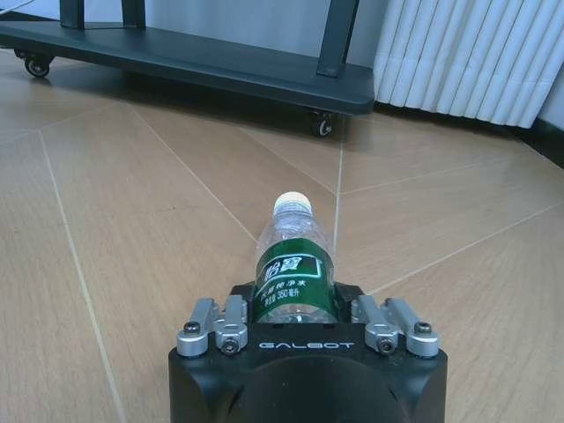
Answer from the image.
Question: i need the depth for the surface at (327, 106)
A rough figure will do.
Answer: ~52 cm

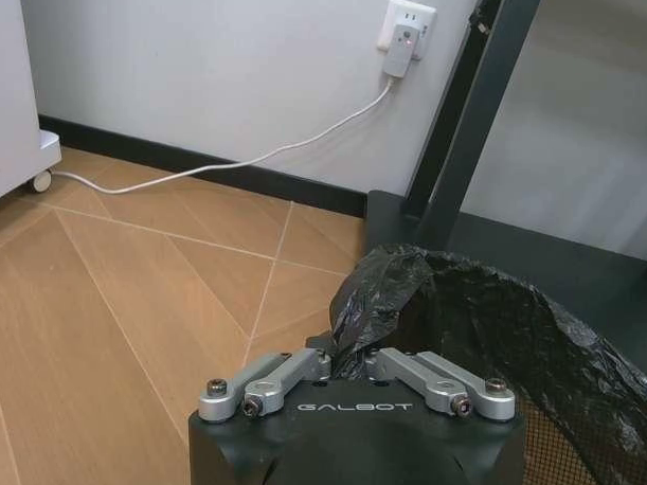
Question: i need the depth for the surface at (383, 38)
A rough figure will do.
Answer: ~76 cm

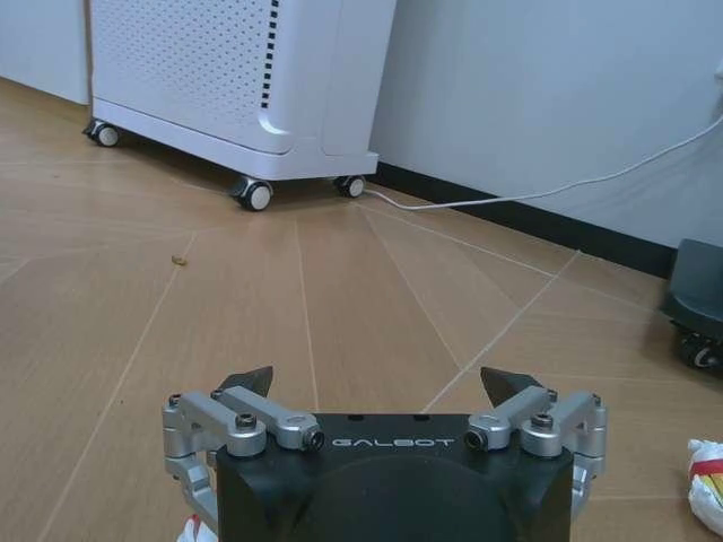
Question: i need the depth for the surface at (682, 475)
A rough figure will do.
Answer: ~33 cm

